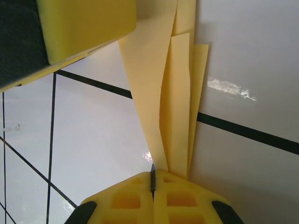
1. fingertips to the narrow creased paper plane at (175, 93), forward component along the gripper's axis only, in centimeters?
1.1 centimeters.
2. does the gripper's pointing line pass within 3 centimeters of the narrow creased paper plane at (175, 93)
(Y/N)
N.
